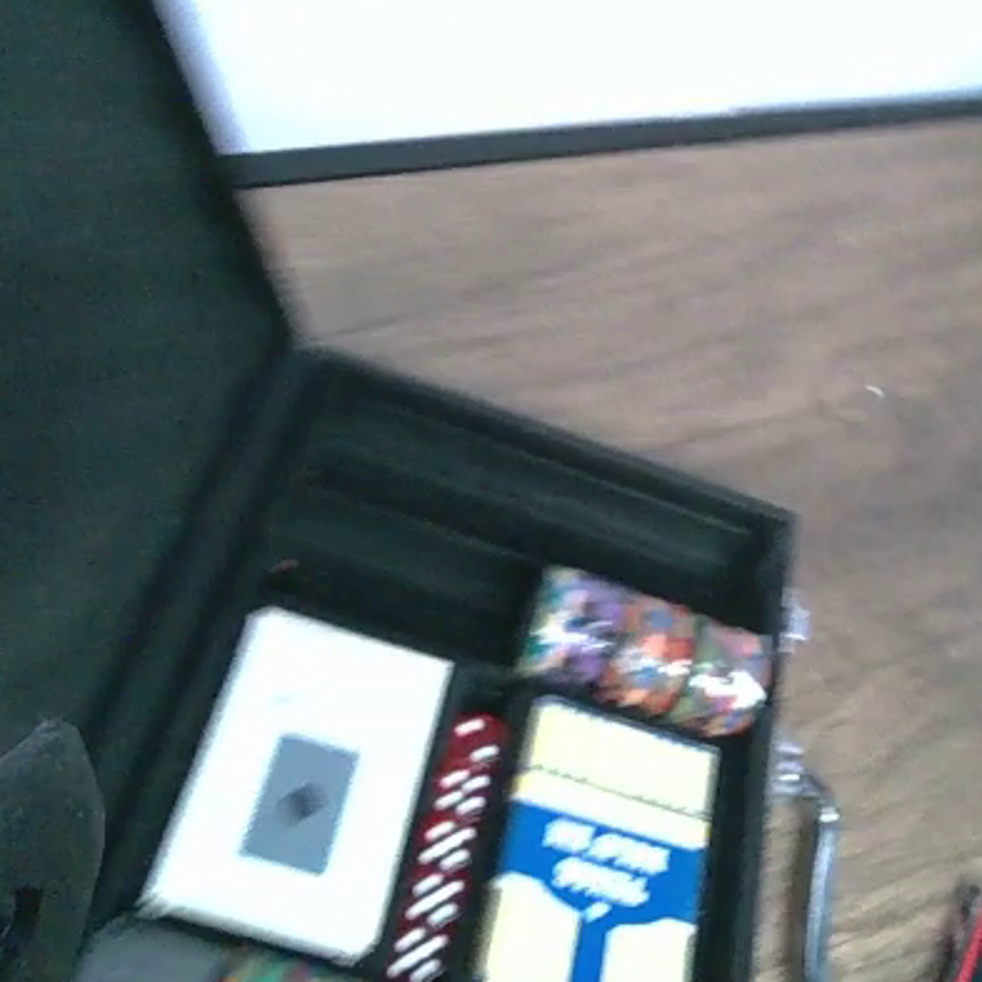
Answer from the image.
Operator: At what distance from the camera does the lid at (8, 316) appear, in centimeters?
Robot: 24.0
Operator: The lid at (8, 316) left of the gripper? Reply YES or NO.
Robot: YES
